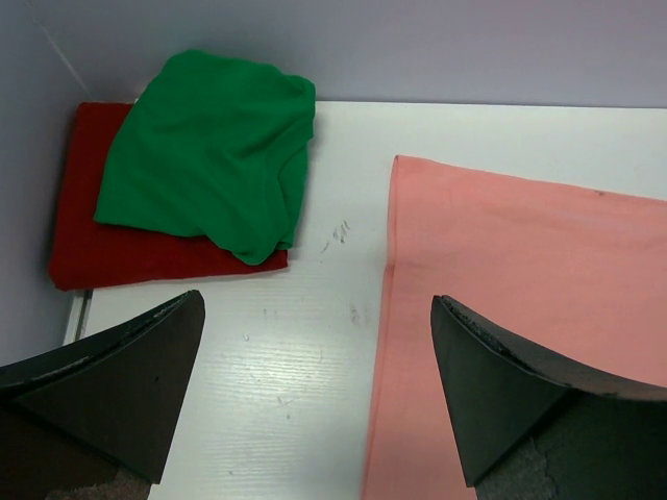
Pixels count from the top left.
In normalised coordinates running from -1 at the left edge to +1 at the right edge, is the pink cloth at (x=559, y=263)'s horizontal coordinate negative or positive? Return JSON. Answer: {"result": "positive"}
Someone facing the camera is told to glance toward the green t-shirt at (x=206, y=158). With 12 o'clock straight ahead, should they glance nearer 9 o'clock or 3 o'clock? Return JSON. Answer: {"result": "3 o'clock"}
